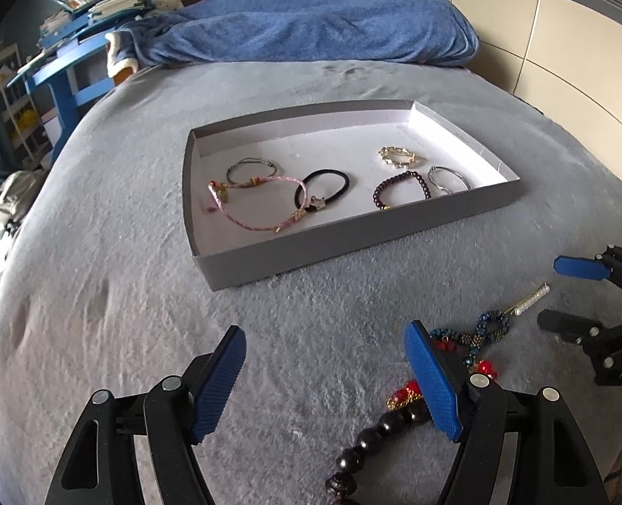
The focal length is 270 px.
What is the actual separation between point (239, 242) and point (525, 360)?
21.9cm

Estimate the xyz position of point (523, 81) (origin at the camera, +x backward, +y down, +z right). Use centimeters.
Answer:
(-91.9, -97.9, 116.3)

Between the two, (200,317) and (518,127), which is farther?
(518,127)

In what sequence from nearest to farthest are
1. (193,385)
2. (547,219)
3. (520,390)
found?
(193,385)
(520,390)
(547,219)

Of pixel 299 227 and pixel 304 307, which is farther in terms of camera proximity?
pixel 299 227

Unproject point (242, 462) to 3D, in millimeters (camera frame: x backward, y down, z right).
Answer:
(-101, 103, -36)

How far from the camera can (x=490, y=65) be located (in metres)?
1.093

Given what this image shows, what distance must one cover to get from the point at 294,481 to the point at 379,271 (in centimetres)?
13.9

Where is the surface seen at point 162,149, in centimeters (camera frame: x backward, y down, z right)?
(-29.5, -13.4, -19.4)

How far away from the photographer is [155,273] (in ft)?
0.575

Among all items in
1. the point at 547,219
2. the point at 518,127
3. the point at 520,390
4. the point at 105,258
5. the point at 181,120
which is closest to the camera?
the point at 520,390

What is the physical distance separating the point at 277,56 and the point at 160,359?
3.030ft

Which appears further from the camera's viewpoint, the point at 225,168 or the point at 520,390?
the point at 225,168

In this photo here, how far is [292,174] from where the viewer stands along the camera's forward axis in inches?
9.75

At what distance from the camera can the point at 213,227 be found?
0.199 m

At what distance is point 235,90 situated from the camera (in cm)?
44.4

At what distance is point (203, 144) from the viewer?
0.864ft

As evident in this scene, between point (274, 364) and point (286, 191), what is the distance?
146 mm

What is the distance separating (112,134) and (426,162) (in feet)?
1.600

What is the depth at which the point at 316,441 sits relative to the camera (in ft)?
0.362

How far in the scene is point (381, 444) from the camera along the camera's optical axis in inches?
4.10

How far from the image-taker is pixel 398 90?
470 mm

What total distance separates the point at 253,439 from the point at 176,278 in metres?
0.118
